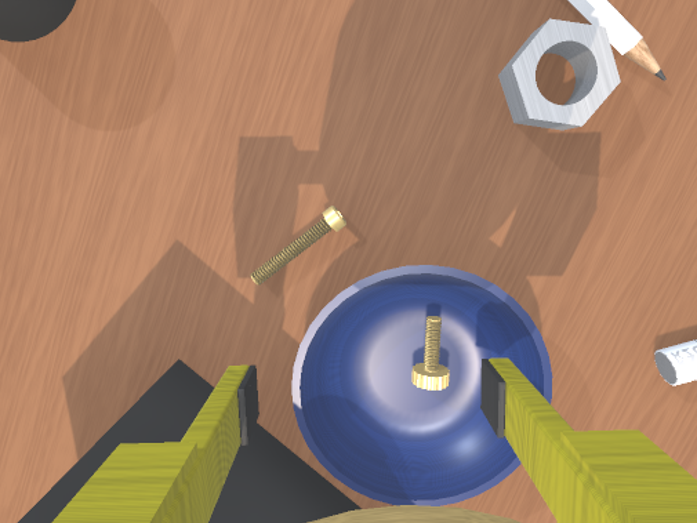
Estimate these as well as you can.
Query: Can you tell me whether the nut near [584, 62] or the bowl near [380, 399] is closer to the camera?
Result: The nut
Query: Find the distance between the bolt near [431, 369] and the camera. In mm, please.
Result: 185 mm
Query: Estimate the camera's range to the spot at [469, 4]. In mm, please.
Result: 173 mm
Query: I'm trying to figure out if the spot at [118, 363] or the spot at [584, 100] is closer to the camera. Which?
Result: The spot at [584, 100]
